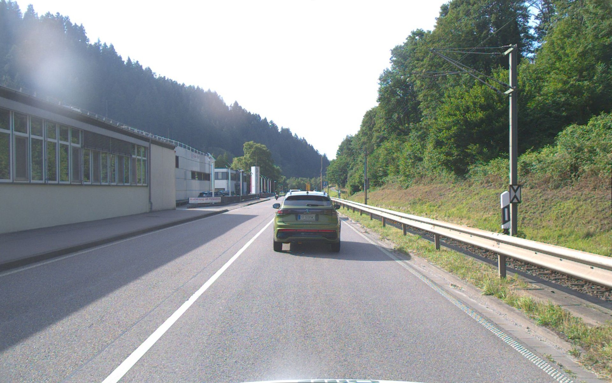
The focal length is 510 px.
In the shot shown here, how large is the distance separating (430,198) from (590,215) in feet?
79.7

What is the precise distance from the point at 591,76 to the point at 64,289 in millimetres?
49005

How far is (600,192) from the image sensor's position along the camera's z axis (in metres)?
24.4

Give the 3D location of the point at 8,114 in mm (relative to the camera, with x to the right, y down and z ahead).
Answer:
(-9177, -2152, 15628)

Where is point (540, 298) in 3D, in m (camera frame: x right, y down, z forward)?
(3.04, 1.39, 6.82)

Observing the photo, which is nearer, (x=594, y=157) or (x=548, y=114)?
(x=594, y=157)

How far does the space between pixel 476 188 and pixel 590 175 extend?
1475 centimetres

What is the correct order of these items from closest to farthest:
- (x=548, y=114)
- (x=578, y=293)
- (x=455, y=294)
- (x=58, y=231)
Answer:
(x=578, y=293), (x=455, y=294), (x=58, y=231), (x=548, y=114)

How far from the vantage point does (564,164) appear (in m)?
28.2

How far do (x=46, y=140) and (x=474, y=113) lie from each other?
35.1 meters

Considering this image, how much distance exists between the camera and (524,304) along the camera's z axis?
6.48m

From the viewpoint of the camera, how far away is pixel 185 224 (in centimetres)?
2264

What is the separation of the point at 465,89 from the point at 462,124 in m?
3.64

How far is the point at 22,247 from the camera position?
1201 cm

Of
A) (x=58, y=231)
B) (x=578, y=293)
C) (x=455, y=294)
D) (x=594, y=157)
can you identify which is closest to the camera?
(x=578, y=293)

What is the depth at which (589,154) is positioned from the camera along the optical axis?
26.9 metres

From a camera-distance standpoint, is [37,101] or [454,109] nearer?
[37,101]

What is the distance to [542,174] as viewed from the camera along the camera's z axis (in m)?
31.2

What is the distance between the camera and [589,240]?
20.1 metres

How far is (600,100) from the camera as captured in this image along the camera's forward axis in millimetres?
44006

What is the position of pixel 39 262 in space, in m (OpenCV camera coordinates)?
(-5.57, 1.44, 10.54)

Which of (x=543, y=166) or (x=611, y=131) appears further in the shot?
(x=611, y=131)

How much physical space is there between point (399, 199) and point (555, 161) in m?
30.7
